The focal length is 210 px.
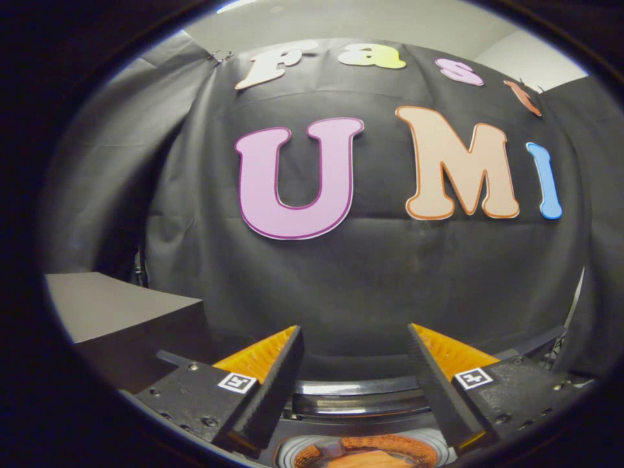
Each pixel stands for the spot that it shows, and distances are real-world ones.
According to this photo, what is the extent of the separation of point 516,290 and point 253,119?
0.865 meters

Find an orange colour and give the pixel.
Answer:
[359,458]

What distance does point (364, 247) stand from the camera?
412mm

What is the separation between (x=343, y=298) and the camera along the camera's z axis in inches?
16.77

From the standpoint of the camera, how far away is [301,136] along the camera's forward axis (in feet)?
1.457

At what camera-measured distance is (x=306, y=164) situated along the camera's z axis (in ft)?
1.448

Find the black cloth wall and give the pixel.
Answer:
(359, 286)

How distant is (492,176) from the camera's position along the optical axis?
1.115ft

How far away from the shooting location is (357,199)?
41.2cm

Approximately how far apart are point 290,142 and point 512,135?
619 mm

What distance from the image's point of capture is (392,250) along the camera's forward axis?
0.399m

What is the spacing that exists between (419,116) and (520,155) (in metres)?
0.331

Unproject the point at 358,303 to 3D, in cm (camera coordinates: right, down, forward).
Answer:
(9.3, 16.8, 41.9)

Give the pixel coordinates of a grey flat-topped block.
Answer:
[112,305]

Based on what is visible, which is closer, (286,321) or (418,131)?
(418,131)

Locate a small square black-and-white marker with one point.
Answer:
(237, 383)

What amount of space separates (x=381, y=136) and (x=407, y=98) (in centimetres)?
17.3

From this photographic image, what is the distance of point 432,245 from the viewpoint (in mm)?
380

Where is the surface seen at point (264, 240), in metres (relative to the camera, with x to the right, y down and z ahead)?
(-0.105, 0.015, 0.465)

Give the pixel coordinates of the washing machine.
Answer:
(359, 400)
